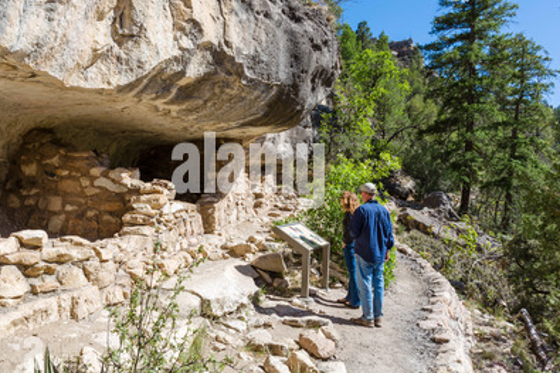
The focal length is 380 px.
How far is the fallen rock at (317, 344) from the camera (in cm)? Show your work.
Endpoints: (301, 332), (333, 356)
Real size: about 31.9 cm
Apparent size = sqrt((333 - 301)^2 + (356 - 332)^2) = 40 px
Distance = focal length * real size / apparent size = 380 * 31.9 / 40 = 303.1 cm
